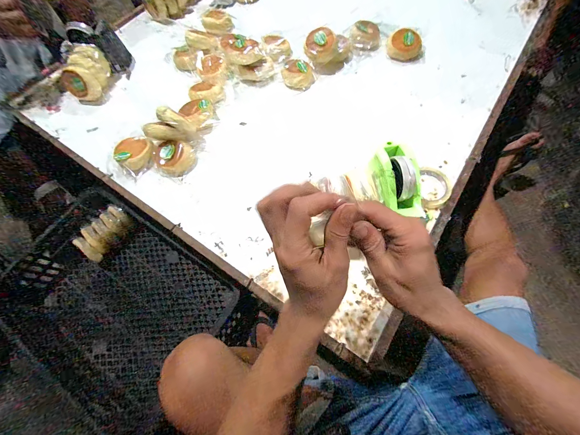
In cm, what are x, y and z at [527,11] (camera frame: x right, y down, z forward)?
(74.0, -64.2, 75.7)

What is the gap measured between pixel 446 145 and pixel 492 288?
34.6 cm

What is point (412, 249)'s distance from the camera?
0.204 metres

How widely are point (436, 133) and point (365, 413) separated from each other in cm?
61.8

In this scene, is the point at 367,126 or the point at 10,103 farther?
the point at 10,103

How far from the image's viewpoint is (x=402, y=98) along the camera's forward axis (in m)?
0.663

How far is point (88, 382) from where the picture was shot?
1.258ft

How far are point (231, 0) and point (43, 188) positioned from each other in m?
0.900

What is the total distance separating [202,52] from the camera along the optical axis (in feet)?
2.317

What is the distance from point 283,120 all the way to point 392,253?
52.9cm

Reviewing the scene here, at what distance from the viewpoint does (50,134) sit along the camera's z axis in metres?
0.656

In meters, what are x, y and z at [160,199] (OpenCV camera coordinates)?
(-0.296, -0.041, 0.560)

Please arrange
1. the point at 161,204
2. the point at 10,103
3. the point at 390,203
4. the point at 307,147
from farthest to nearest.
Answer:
1. the point at 10,103
2. the point at 307,147
3. the point at 161,204
4. the point at 390,203

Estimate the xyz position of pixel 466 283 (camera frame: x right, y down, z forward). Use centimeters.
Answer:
(42.3, 15.7, 58.2)

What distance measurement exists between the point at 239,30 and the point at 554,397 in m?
1.073

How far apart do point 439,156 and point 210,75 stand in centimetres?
65.1

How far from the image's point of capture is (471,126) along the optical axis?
61.2 centimetres

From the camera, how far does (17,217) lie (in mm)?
750

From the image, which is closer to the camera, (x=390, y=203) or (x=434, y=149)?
(x=390, y=203)

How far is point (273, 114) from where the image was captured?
0.653 m

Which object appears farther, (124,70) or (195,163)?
(124,70)

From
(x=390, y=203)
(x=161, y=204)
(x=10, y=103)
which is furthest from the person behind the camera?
(x=10, y=103)

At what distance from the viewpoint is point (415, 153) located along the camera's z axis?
587 millimetres
